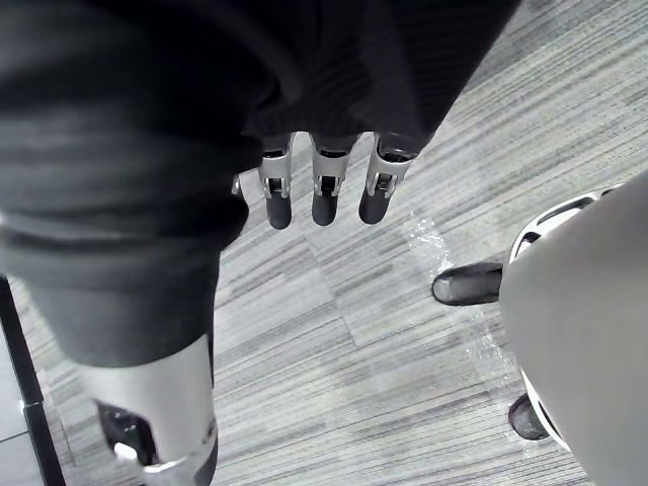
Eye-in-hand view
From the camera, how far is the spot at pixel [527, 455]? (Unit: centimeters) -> 49.6 cm
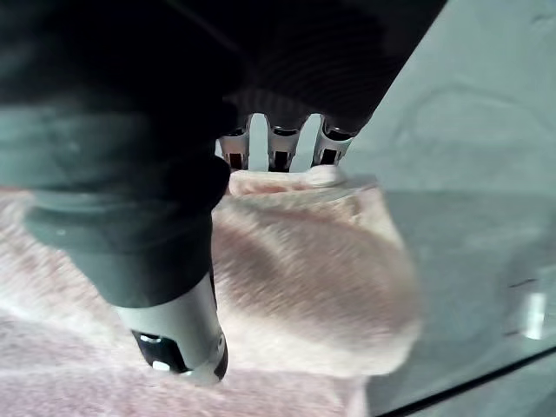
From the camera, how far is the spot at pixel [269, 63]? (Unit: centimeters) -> 7.0 cm
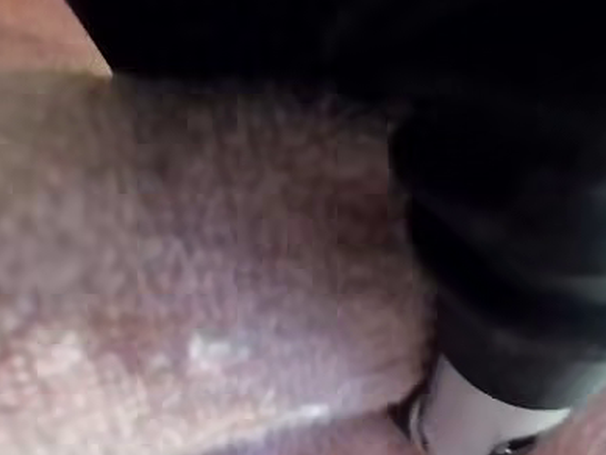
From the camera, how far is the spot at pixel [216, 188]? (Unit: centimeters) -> 9.2 cm
